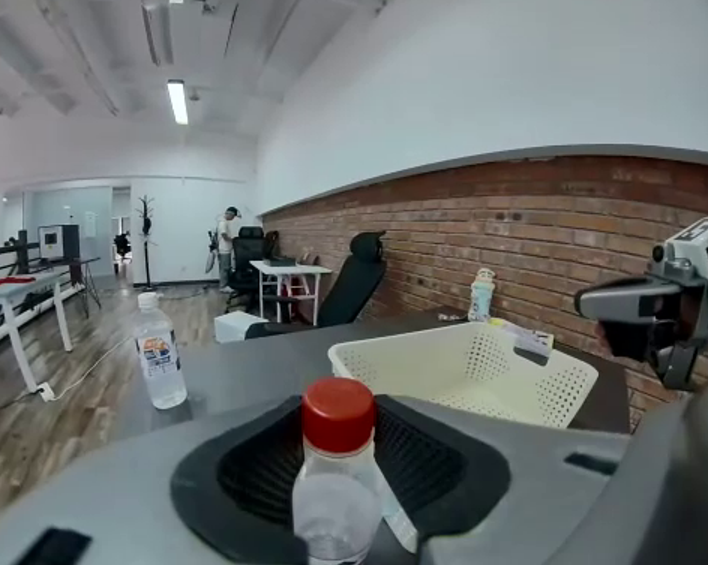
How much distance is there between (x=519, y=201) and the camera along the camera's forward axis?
791 mm

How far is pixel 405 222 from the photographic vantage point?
4.283 ft

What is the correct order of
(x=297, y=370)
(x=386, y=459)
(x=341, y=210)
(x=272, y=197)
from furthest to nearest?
(x=272, y=197) → (x=341, y=210) → (x=297, y=370) → (x=386, y=459)

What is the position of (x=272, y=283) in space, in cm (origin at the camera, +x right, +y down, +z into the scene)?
(-92.1, 1.5, 245.6)

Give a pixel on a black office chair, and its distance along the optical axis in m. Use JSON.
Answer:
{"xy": [360, 282], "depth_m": 1.223}

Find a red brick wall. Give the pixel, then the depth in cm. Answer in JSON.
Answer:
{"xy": [527, 228], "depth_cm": 77.9}

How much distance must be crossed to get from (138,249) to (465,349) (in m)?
4.971

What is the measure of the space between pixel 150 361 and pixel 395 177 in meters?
1.355

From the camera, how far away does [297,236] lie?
8.846 feet

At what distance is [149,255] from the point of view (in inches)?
127.18

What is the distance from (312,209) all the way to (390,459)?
2449 millimetres

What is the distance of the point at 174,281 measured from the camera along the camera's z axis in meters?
3.585

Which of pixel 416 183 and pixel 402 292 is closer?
pixel 416 183

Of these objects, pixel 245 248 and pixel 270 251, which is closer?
pixel 245 248

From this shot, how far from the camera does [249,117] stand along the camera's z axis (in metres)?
3.215

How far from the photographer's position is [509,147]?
0.683 m

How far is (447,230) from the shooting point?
1087 millimetres

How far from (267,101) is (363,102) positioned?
2.512m

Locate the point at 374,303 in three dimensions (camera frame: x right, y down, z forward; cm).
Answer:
(14.2, 14.6, 157.4)
